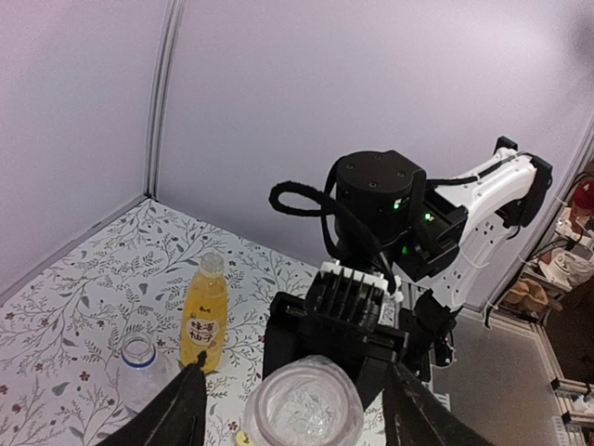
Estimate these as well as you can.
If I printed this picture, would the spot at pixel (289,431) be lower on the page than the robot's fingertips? Yes.
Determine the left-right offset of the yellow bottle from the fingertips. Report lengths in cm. From here, 11.2 cm left.
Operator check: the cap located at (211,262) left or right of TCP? Should be left.
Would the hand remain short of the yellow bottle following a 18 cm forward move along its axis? Yes
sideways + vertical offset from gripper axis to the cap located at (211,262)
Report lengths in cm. Move the gripper 10.0 cm left and 11.7 cm down.
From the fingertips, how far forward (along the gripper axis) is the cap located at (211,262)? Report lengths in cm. Still 24.6 cm.
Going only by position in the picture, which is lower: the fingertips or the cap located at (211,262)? In the picture, the fingertips appear lower than the cap located at (211,262).
